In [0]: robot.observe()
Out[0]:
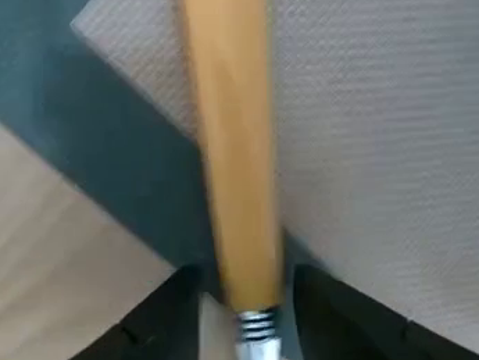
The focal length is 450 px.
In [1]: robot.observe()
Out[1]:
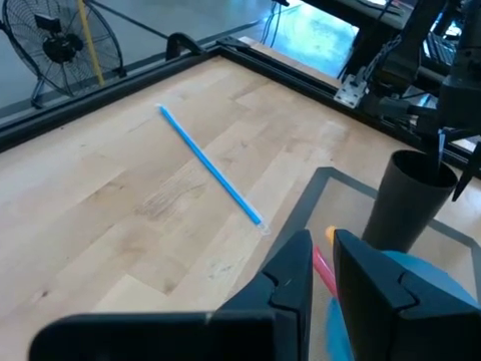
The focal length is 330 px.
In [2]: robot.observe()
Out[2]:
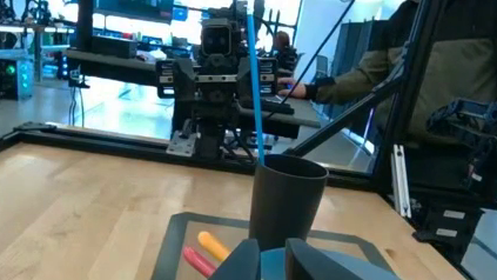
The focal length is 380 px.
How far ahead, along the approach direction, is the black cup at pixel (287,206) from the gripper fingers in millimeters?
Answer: 258
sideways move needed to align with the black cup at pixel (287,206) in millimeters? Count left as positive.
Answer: -42
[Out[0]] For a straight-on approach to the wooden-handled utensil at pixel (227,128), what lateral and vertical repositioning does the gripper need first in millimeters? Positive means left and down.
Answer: +5, -38
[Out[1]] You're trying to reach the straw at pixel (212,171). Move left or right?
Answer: left
